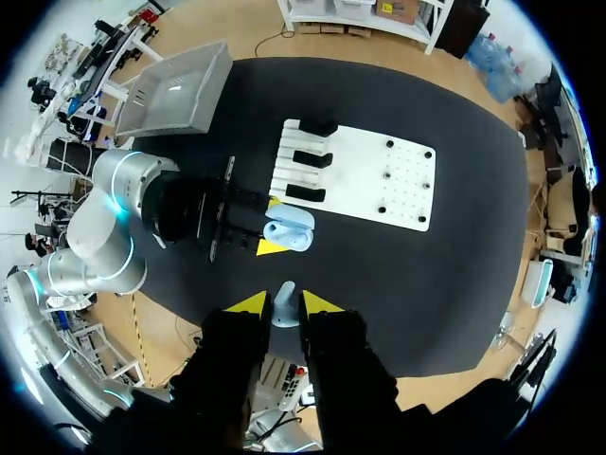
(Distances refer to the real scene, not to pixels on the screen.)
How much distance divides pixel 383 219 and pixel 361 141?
0.142 m

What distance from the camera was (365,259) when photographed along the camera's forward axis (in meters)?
0.330

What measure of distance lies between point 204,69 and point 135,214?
44.8cm

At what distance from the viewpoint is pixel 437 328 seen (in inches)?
11.66

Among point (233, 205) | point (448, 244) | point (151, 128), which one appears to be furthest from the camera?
point (151, 128)

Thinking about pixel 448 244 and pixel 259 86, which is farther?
pixel 259 86

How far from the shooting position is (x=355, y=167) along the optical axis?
0.324 metres

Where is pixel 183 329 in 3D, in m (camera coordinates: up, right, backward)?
(-0.881, -0.880, -1.287)

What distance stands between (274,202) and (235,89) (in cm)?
34.9

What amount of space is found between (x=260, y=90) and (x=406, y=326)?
1.901 feet

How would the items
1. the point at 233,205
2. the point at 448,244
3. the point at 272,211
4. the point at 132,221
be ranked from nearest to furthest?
the point at 272,211
the point at 233,205
the point at 448,244
the point at 132,221

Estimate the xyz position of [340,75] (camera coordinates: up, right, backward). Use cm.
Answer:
(30.5, 10.3, -32.9)

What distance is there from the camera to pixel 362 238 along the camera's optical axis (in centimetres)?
33.1

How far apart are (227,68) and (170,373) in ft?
8.553

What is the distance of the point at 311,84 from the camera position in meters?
0.342

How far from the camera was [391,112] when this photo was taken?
31.1 centimetres

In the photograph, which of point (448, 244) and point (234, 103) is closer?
point (448, 244)

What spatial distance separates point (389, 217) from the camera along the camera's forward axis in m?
0.315

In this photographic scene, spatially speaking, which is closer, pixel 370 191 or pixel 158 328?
pixel 370 191

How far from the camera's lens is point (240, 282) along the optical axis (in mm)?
378

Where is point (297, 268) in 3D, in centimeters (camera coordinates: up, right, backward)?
(-8.6, 1.2, -35.5)

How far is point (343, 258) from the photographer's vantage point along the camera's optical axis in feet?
1.110

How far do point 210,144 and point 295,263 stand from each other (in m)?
0.306
